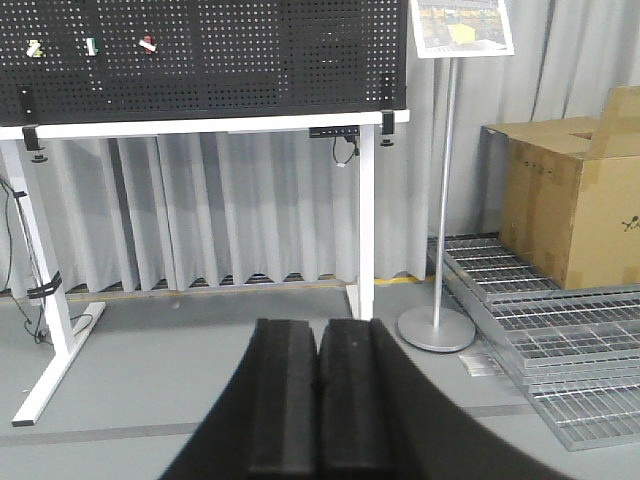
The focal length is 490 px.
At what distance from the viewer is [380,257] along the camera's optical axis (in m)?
2.143

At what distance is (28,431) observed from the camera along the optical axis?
1.389 metres

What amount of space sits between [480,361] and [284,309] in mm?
758

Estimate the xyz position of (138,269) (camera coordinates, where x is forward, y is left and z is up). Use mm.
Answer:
(2075, 754, -189)

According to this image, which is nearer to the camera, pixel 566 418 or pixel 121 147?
pixel 566 418

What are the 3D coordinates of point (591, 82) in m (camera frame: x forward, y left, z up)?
(2.103, -1.142, 0.597)

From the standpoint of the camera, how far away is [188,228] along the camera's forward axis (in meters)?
2.051

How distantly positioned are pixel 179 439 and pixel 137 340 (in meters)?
0.571

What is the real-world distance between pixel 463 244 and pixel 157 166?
4.220 ft

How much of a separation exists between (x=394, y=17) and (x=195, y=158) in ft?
3.325

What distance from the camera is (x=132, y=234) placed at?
6.694ft

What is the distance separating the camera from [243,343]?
173.1cm

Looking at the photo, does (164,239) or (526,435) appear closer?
(526,435)

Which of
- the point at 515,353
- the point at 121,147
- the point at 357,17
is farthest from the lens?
the point at 121,147

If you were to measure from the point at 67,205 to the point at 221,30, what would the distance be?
3.802 feet

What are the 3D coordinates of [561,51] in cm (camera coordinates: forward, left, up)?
(203.7, -98.4, 70.5)

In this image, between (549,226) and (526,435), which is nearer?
(526,435)

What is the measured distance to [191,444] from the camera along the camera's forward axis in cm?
7.9

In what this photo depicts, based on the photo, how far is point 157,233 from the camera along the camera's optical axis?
206.1 cm

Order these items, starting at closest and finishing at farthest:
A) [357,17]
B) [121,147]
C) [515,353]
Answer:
[357,17], [515,353], [121,147]

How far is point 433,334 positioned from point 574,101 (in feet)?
3.920

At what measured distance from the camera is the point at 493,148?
2.167m

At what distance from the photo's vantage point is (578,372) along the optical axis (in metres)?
1.443
